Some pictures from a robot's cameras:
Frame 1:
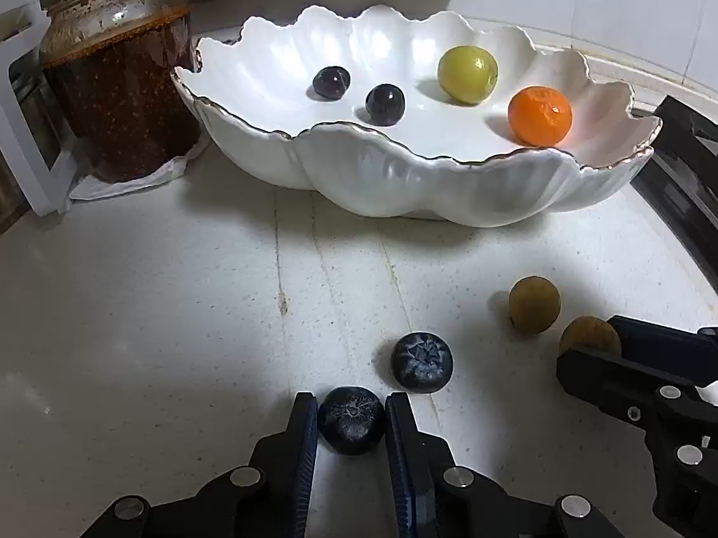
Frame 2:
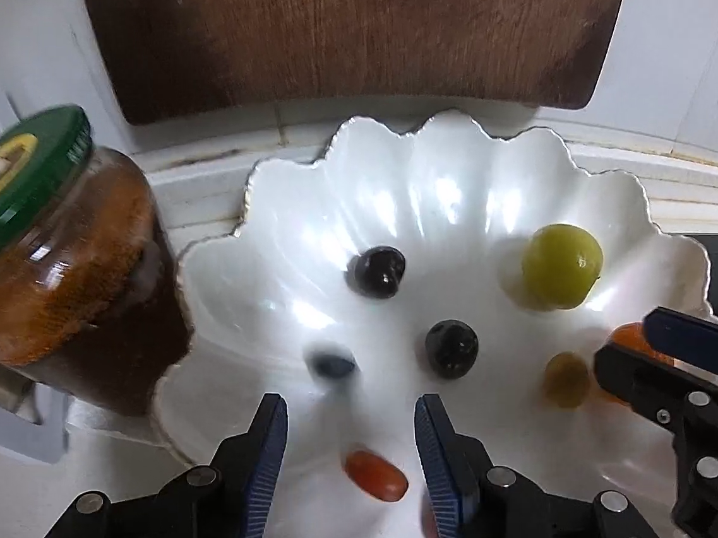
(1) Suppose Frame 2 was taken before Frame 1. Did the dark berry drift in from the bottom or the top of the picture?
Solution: the bottom
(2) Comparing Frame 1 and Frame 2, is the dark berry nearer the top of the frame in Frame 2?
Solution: no
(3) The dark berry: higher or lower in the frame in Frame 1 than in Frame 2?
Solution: higher
